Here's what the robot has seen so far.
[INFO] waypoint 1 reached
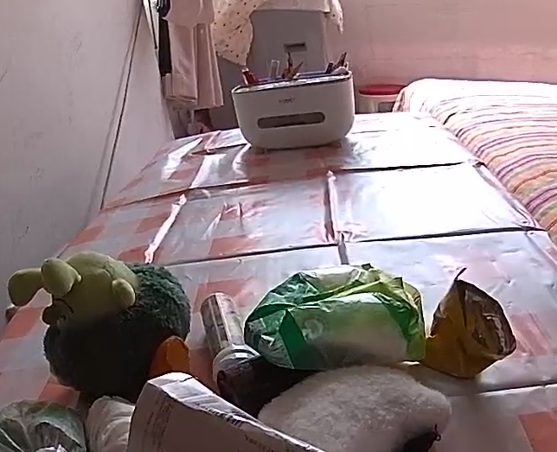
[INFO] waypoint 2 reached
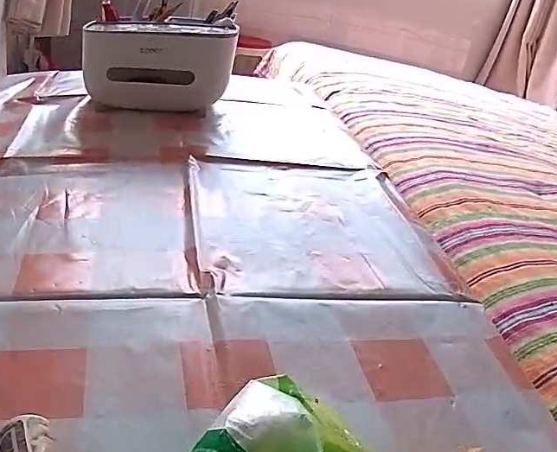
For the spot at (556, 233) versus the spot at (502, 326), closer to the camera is the spot at (502, 326).
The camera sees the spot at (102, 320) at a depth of thirty-two centimetres.
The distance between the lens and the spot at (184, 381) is twenty-nine centimetres.
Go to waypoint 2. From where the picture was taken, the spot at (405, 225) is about fifty-two centimetres away.
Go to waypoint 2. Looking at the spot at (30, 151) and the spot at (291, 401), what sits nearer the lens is the spot at (291, 401).
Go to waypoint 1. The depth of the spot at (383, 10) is two hundred sixty-one centimetres.
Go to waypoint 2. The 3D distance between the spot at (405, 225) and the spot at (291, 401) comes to thirty-two centimetres.
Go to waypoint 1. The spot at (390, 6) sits two hundred sixty centimetres from the camera.
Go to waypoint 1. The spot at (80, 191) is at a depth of one hundred nine centimetres.
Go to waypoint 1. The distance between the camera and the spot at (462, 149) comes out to eighty-two centimetres.
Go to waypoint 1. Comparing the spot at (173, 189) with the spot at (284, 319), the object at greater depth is the spot at (173, 189).
